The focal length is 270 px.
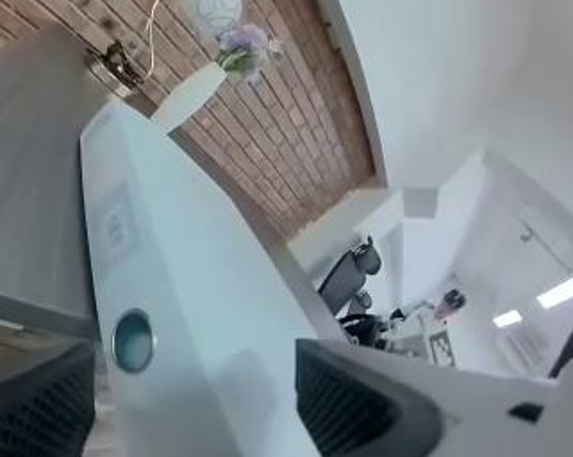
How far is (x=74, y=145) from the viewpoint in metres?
0.210

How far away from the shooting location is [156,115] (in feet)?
1.825

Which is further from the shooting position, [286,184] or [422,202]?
[422,202]

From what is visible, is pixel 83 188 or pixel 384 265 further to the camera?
pixel 384 265

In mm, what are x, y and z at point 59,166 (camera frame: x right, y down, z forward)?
(-187, -52, 170)

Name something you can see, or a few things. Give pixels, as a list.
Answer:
- folder [186,343]

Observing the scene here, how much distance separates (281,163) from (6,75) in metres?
1.194

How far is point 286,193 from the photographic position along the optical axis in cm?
148.8

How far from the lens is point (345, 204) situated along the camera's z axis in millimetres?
1803

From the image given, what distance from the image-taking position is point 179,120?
0.588 m

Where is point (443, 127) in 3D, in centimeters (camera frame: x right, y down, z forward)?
(100.1, -59.5, 160.6)

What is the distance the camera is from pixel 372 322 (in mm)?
1547

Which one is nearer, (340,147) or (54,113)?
(54,113)

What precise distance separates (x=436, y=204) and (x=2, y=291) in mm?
2013

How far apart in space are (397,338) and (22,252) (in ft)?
1.357

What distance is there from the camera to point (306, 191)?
5.132 feet

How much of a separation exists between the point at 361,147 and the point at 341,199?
15.13 inches

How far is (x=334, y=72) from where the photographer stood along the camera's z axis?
1.094 m
